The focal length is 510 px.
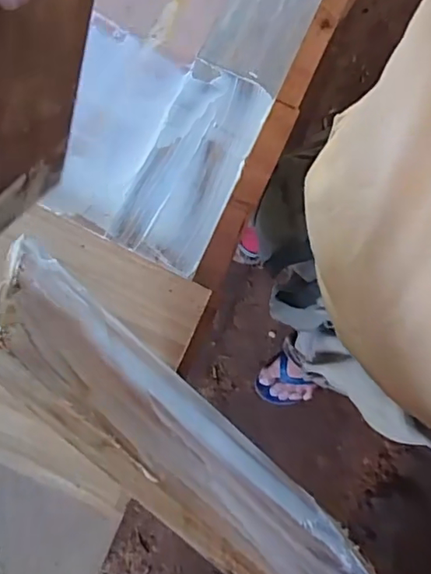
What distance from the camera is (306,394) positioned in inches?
50.92

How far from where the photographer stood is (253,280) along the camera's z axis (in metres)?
1.355

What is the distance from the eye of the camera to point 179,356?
478 mm

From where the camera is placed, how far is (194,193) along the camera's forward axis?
1.637 ft

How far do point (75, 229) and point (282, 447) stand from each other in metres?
0.973

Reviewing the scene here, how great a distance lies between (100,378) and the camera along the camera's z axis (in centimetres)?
28.9

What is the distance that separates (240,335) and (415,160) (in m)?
1.086

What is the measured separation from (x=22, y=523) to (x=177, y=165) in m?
0.397

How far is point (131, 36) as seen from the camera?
48.8cm

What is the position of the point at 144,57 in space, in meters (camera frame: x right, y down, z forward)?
(-0.074, -0.243, 0.492)

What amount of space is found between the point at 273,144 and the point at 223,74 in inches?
3.59

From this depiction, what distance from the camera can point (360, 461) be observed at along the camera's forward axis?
1.288m

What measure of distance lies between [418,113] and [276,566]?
0.809 ft

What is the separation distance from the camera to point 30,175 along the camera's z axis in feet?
0.896

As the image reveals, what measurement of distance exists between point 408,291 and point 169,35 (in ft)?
1.168

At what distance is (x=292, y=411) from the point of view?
132.5cm

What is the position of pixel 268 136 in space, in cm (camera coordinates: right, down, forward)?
(5.5, -16.6, 53.7)

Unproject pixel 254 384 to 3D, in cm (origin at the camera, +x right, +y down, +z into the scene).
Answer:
(8.0, 21.1, 134.1)
